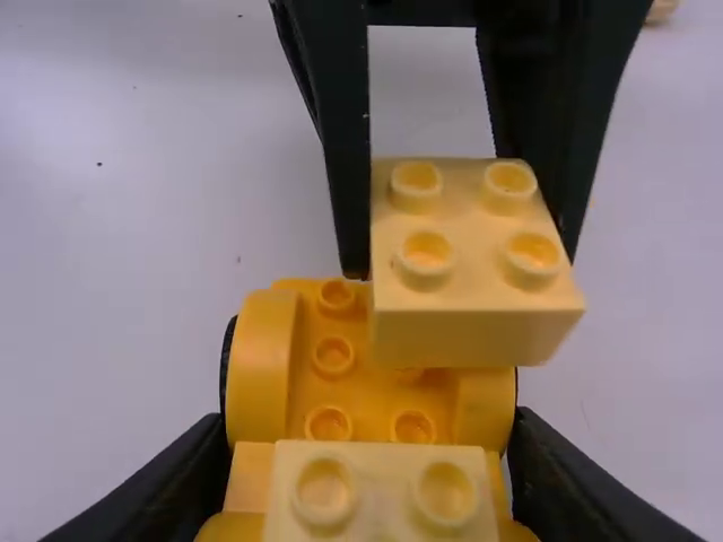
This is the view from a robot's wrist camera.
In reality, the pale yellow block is 1.3 inches wide.
